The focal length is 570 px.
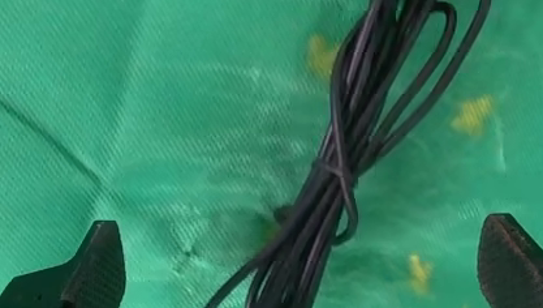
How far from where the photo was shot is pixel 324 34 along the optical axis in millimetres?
182

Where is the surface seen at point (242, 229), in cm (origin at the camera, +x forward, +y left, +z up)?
(18.9, 1.0, -2.5)

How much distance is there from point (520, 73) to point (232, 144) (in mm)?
102

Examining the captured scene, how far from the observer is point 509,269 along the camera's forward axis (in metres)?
0.132

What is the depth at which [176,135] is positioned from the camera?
0.587 ft

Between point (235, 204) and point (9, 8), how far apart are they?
0.088 metres

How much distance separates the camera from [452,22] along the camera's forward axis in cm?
18.6

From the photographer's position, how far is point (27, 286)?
112 mm

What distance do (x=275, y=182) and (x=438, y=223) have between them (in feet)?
0.206

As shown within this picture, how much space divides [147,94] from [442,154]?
0.101 m

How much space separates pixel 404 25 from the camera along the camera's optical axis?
175 mm

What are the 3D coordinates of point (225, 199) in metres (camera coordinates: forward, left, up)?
(0.186, 0.015, -0.015)

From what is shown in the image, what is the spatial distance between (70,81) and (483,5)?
13.1 centimetres

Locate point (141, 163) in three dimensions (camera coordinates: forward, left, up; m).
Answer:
(0.179, 0.041, -0.003)

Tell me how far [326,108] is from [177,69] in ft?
0.160

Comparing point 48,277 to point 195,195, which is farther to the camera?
point 195,195

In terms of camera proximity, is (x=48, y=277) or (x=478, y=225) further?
(x=478, y=225)

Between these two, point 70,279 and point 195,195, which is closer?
point 70,279

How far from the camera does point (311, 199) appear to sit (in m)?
0.180

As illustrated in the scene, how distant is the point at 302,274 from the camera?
18.4 cm

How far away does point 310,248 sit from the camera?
18.3 cm
